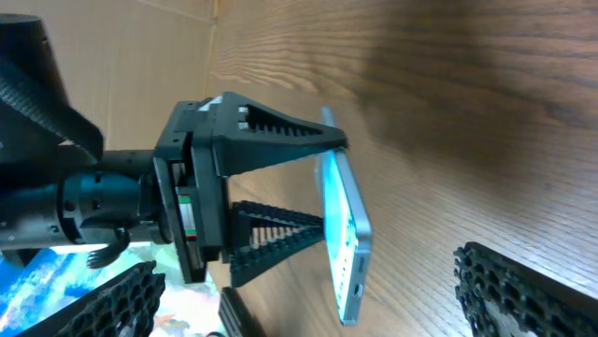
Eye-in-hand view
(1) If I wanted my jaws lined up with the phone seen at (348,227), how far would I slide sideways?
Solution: Right 0.9 inches
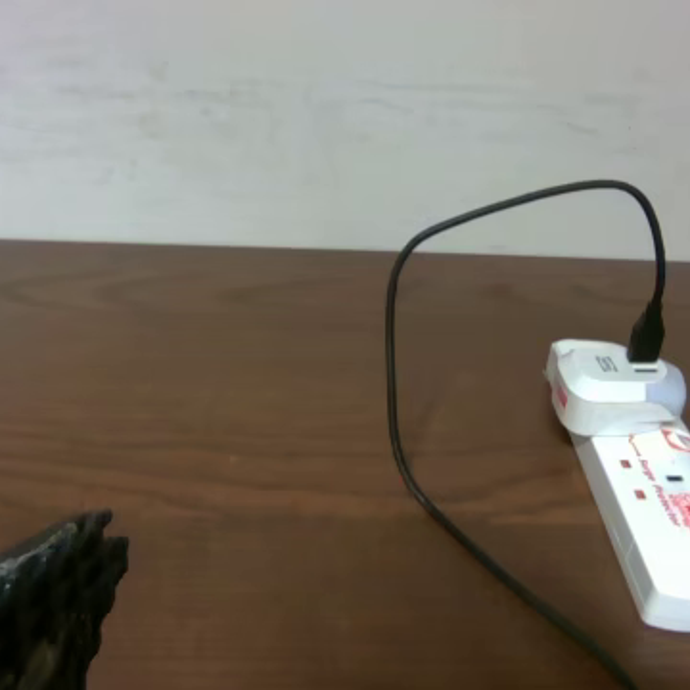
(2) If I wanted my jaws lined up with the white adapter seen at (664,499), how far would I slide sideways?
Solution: Right 4.8 inches
